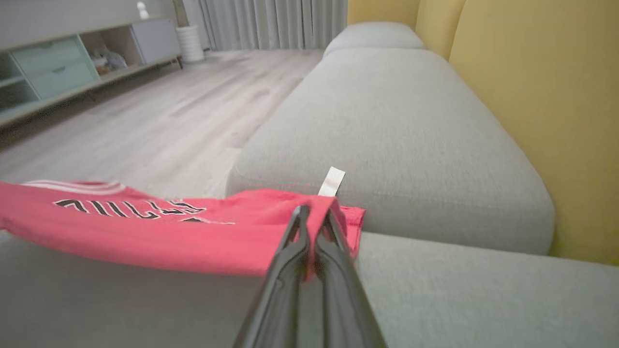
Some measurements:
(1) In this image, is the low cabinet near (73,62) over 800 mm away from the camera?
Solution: yes
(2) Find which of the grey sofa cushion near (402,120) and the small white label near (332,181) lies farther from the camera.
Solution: the grey sofa cushion
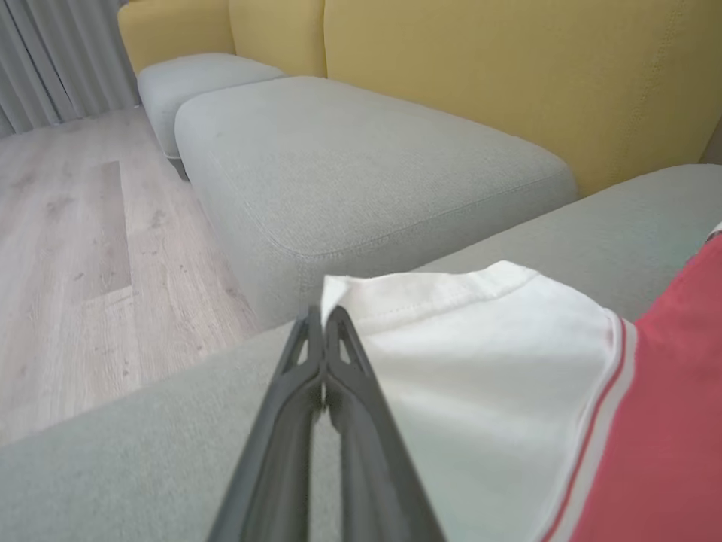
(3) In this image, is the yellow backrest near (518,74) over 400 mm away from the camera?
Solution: yes
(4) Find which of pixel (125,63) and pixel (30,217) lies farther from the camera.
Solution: pixel (125,63)
